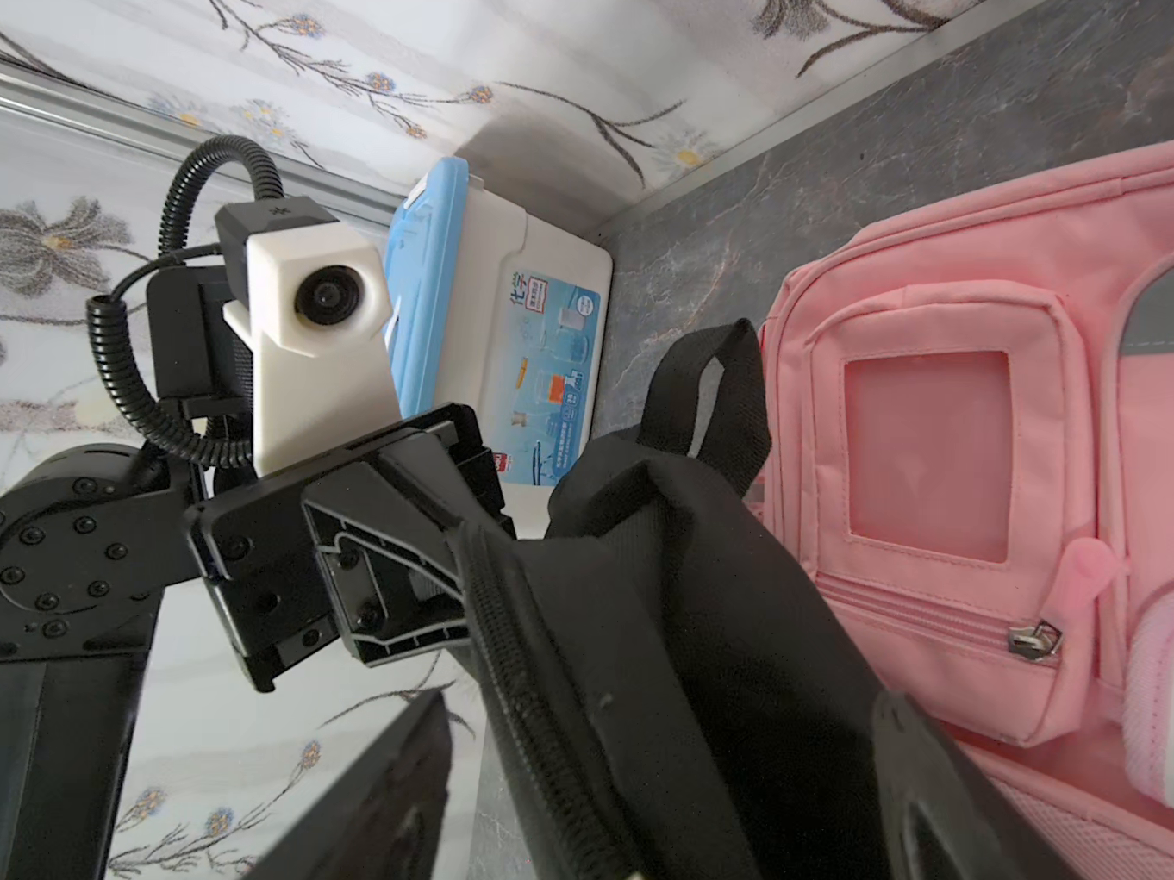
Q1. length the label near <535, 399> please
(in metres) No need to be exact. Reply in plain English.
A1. The actual length of the label near <535, 399> is close to 0.19 meters.

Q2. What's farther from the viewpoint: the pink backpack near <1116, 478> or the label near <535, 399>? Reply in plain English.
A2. Out of the pink backpack near <1116, 478> and the label near <535, 399>, the one further from the camera is the label.

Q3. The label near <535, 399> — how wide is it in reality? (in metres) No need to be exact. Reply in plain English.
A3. The width of the label near <535, 399> is 0.11 meters.

